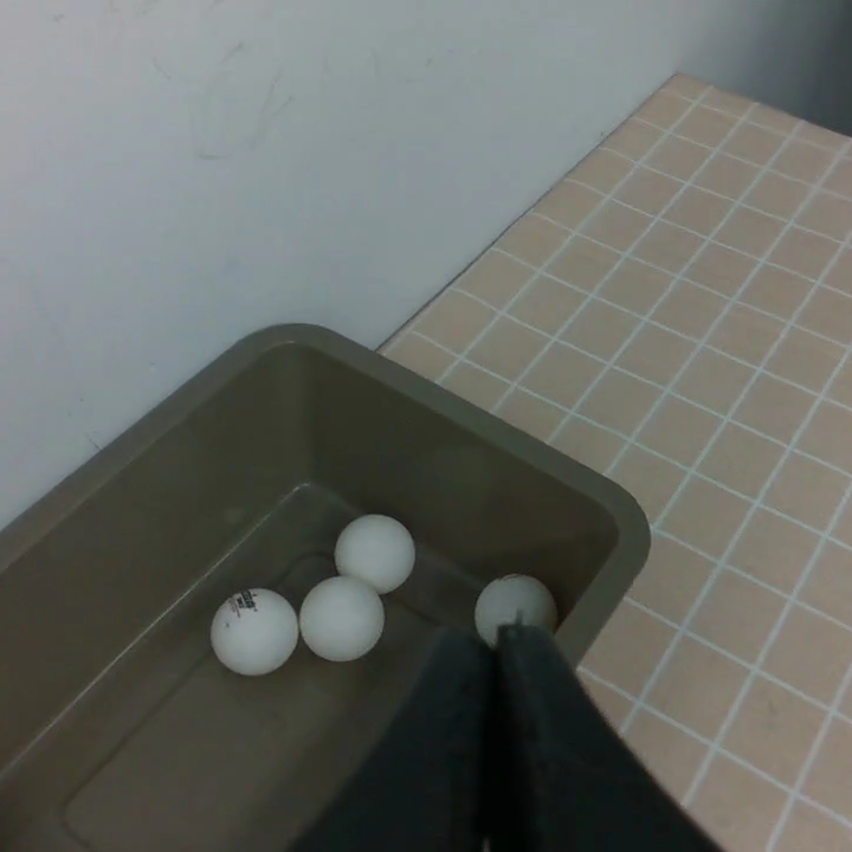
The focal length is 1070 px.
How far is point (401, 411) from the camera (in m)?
0.527
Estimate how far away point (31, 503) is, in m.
0.464
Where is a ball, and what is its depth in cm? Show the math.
Pixel: (255, 625)
Edge pixels: (223, 663), (286, 600)
Apparent size = sqrt((286 - 223)**2 + (663 - 600)**2) = 89 px
Real size ~ 4.0 cm
Distance = focal length * real size / apparent size = 1070 * 4.0 / 89 = 48.1 cm
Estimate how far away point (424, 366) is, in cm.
64.8
